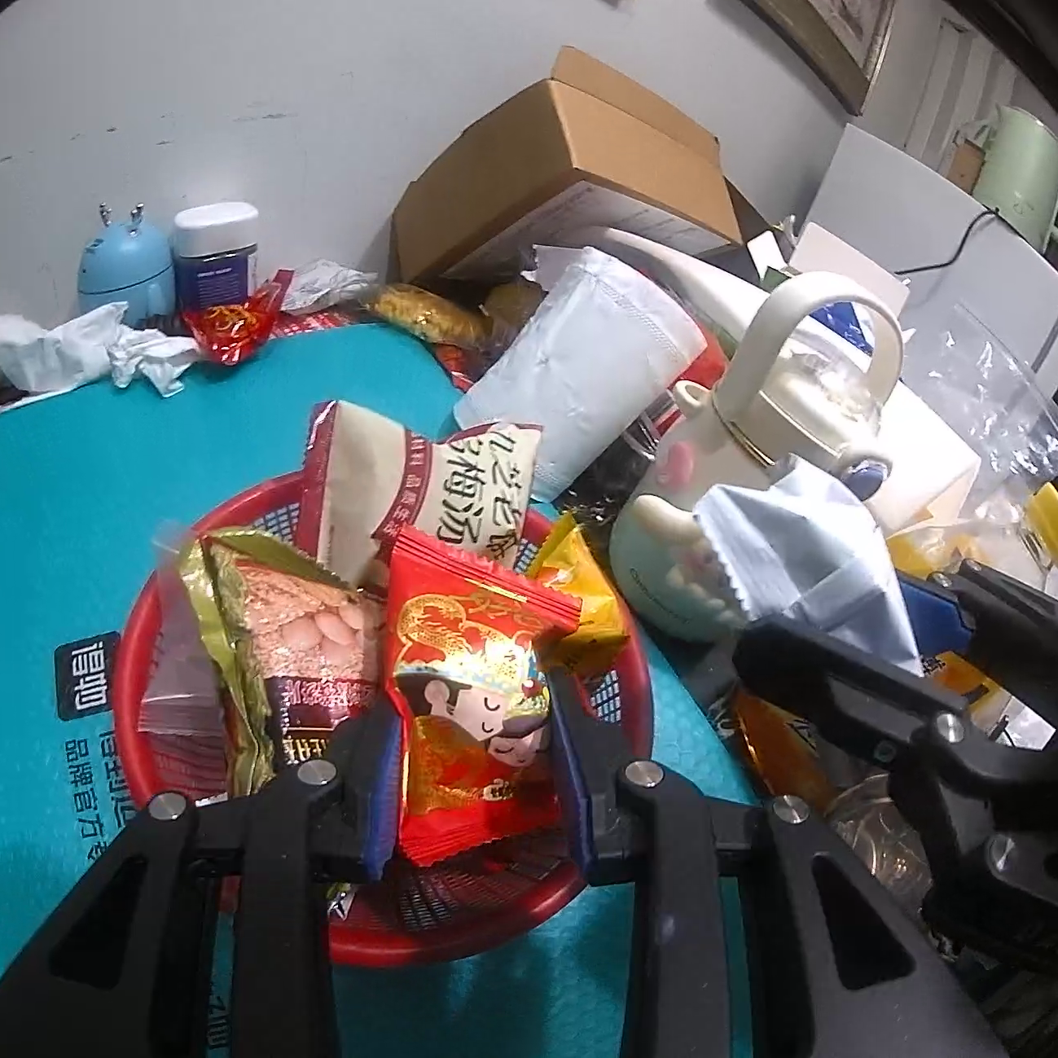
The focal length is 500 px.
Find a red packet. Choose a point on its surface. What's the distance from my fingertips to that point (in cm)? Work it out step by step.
Where the fingertips would meet: pixel (474, 680), depth ≈ 13.1 cm
Red packet: pixel (466, 622), depth ≈ 11.3 cm
Forward = object depth − fingertip depth = 11.3 − 13.1 = -1.8 cm
Right of the fingertips ≈ -0.2 cm
Down from the fingertips ≈ -1.8 cm
Straight-line distance = √(forward² + right² + down²) = √((-1.8)² + (-0.2)² + (-1.8)²) = 2.6 cm
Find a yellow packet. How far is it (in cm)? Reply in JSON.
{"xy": [565, 563], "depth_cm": 17.3}
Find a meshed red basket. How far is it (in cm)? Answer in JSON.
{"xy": [475, 902], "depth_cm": 11.8}
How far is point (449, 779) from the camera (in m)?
0.098
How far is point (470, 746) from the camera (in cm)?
10.0
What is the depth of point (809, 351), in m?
0.170
